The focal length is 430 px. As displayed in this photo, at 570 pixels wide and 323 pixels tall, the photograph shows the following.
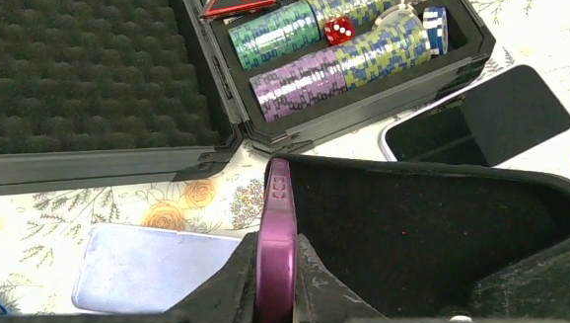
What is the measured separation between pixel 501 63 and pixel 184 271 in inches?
13.09

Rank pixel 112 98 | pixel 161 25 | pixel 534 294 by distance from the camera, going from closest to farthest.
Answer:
1. pixel 534 294
2. pixel 112 98
3. pixel 161 25

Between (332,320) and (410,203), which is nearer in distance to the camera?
(332,320)

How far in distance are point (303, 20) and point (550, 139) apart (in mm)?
230

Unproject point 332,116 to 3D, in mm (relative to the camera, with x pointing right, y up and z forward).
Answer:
(37, 34, 330)

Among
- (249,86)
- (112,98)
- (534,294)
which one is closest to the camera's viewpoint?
(534,294)

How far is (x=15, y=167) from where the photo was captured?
0.234m

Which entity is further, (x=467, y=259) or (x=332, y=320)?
(x=467, y=259)

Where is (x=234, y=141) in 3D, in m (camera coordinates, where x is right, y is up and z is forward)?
(-0.038, 0.014, 0.319)

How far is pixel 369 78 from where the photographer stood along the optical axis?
332mm

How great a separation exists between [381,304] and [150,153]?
0.186m

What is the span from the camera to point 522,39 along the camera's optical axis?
39.5 cm

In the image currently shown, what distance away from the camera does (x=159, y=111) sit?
327mm

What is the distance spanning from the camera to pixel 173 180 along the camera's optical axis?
31.5 centimetres

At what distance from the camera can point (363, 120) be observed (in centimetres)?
35.5

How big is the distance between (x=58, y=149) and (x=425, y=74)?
10.51 inches

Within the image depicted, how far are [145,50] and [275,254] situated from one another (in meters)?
0.302

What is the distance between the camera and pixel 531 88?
1.185 feet

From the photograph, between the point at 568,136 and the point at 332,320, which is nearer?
the point at 332,320

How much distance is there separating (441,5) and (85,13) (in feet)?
0.940

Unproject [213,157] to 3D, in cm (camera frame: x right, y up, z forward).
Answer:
(-5.2, 0.2, 31.0)

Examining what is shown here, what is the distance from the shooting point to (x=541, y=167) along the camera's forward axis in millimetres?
348

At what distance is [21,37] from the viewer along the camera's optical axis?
29.7 centimetres
